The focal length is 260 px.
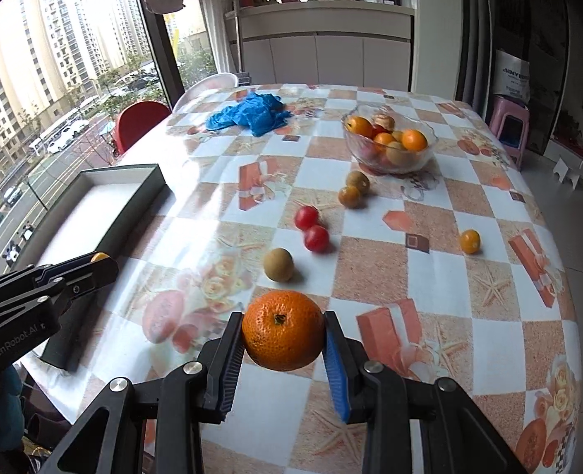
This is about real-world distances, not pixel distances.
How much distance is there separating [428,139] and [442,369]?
27.4 cm

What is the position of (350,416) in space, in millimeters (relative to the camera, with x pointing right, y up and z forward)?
(18, -51, 58)

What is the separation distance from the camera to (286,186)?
0.29 m

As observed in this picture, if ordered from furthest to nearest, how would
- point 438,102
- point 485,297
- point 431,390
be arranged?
point 438,102 → point 485,297 → point 431,390

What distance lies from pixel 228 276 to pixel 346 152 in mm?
237

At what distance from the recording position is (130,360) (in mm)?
169

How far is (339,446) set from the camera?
0.12 m

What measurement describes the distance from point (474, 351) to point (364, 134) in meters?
0.27

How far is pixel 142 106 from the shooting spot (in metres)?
0.86

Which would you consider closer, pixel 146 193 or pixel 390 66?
pixel 146 193

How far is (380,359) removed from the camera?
0.16m

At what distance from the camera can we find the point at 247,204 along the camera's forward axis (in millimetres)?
280

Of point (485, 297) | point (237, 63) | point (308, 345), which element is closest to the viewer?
point (308, 345)

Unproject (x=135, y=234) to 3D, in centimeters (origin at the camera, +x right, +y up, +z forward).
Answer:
(-19.1, 0.6, 27.1)

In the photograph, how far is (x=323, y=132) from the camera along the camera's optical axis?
15.07 inches

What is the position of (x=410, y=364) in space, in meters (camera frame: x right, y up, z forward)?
(0.088, -0.091, 0.154)

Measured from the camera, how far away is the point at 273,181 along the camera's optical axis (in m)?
0.30

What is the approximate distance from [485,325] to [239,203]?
0.28 m

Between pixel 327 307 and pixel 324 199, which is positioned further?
pixel 324 199

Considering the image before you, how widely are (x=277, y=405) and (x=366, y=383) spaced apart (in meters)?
0.11

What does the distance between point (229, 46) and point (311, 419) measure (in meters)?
1.87

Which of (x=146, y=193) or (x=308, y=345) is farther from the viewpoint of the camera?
(x=146, y=193)

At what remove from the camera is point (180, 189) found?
31.8cm
